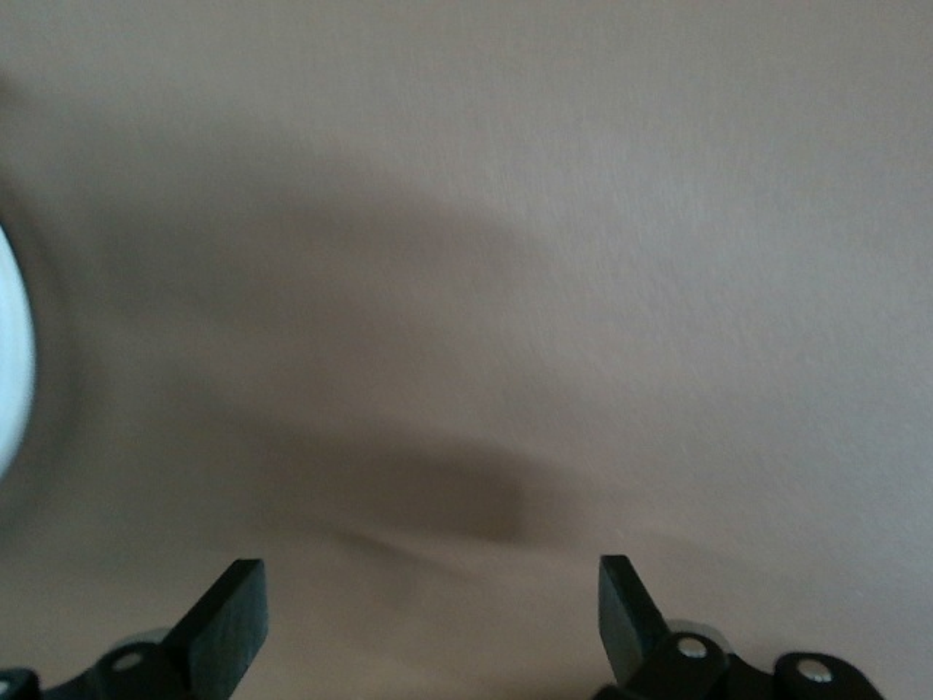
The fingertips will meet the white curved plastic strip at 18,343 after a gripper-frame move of eleven centimetres to the left, seven centimetres up and one centimetre back.
